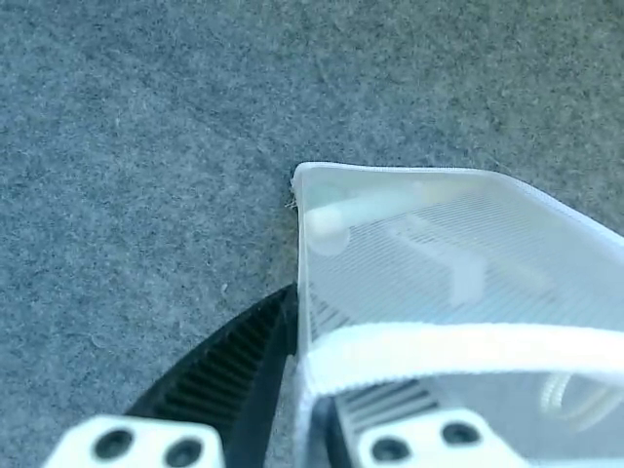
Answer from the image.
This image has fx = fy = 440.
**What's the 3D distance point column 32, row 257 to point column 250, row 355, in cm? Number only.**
21.9

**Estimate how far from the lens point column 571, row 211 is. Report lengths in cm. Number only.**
30.6

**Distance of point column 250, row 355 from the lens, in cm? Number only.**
10.4

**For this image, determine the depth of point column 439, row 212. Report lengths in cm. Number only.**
27.9

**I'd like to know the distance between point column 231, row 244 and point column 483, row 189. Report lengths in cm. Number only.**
17.0

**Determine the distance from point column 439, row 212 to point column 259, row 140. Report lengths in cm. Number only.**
12.3

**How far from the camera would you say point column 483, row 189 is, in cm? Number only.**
29.6

